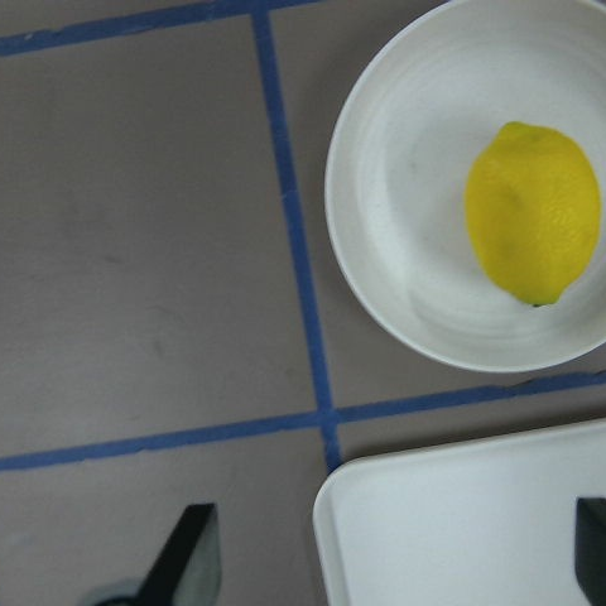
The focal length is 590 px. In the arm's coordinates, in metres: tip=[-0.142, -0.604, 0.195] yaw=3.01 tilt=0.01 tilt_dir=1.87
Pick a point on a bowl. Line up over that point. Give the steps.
Bowl: pixel (567, 66)
Going straight down, the gripper lands at: (370, 362)
Error right in the image: about 0.108 m
Error up in the image: about 0.166 m
Image right, in the arm's axes = (cos(yaw), sin(yaw)) = (cos(3.01), sin(3.01)) = (-0.991, 0.131)
Image up, in the arm's axes = (-sin(yaw), cos(yaw)) = (-0.131, -0.991)
Move = error right * image right + error up * image up = 0.108 * (-0.991, 0.131) + 0.166 * (-0.131, -0.991) = (-0.129, -0.150) m
Goal = tip + move = (-0.142, -0.604) + (-0.129, -0.150) = (-0.271, -0.754) m
Distance to move = sqrt((-0.129)^2 + (-0.150)^2) = 0.198 m
Lined up before moving (within 0.02 m)? 0.198 >= 0.02, so no
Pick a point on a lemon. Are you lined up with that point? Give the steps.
Lemon: pixel (530, 190)
Going straight down, the gripper lands at: (370, 362)
Error right in the image: about 0.074 m
Error up in the image: about 0.097 m
Image right, in the arm's axes = (cos(yaw), sin(yaw)) = (cos(3.01), sin(3.01)) = (-0.991, 0.131)
Image up, in the arm's axes = (-sin(yaw), cos(yaw)) = (-0.131, -0.991)
Move = error right * image right + error up * image up = 0.074 * (-0.991, 0.131) + 0.097 * (-0.131, -0.991) = (-0.086, -0.086) m
Goal = tip + move = (-0.142, -0.604) + (-0.086, -0.086) = (-0.228, -0.690) m
Distance to move = sqrt((-0.086)^2 + (-0.086)^2) = 0.122 m
Lined up (within 0.02 m)? 0.122 >= 0.02, so no
